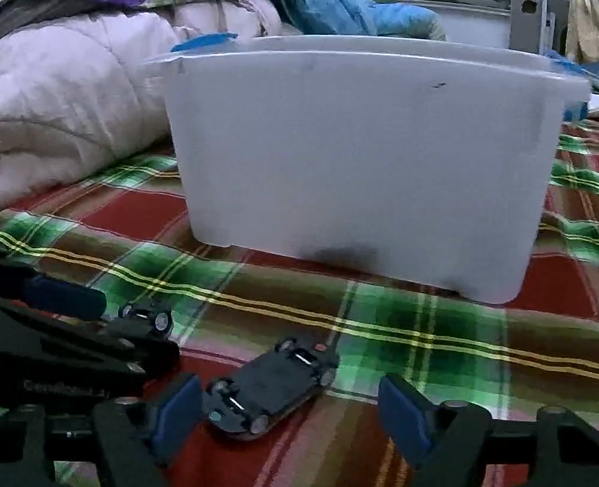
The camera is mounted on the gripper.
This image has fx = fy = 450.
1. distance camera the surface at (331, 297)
The range from the camera to the surface at (331, 297) is 26.0 cm.
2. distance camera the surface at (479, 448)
The range from the camera to the surface at (479, 448) is 7.2 cm.
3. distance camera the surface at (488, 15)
The range from the camera to the surface at (488, 15) is 177.0 cm.
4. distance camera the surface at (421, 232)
The range from the camera to the surface at (421, 232) is 25.2 cm.
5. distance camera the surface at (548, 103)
The range from the camera to the surface at (548, 103) is 18.6 cm.
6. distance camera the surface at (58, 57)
The range from the camera to the surface at (58, 57) is 41.5 cm.
